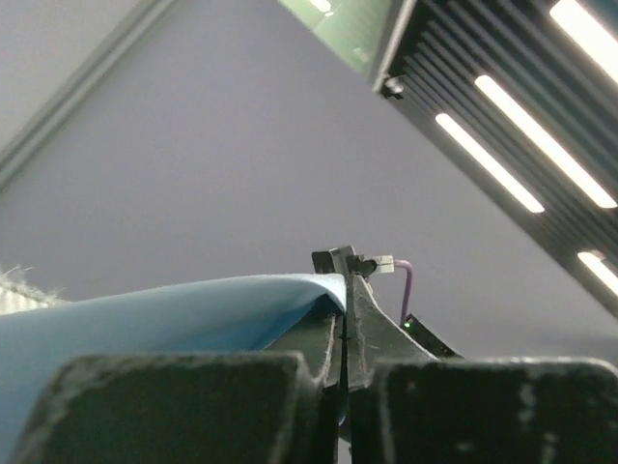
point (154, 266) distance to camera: 74.1 centimeters
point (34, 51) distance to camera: 62.4 centimeters
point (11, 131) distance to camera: 69.8 centimeters
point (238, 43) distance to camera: 73.0 centimeters
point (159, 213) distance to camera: 73.9 centimeters
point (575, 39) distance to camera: 169.8 centimeters
